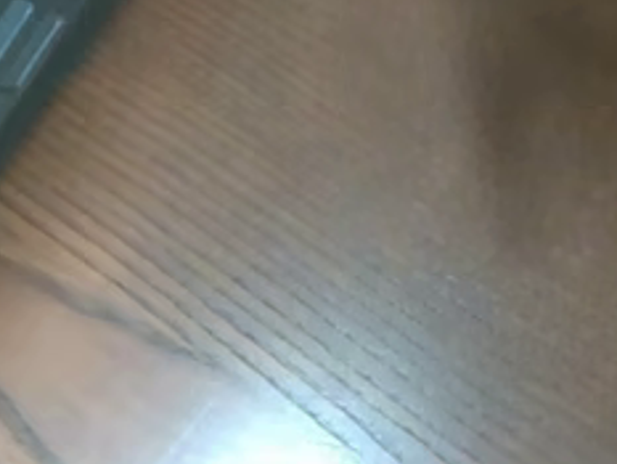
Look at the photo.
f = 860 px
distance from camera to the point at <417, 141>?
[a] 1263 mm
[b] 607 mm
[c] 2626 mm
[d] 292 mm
[d]
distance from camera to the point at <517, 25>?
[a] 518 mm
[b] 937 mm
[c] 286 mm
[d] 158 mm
[c]
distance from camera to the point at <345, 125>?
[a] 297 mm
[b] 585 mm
[a]
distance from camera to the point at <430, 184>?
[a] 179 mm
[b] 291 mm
[b]
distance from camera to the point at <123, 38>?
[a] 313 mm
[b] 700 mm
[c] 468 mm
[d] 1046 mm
[a]
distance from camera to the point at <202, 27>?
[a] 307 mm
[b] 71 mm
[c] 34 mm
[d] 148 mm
[a]
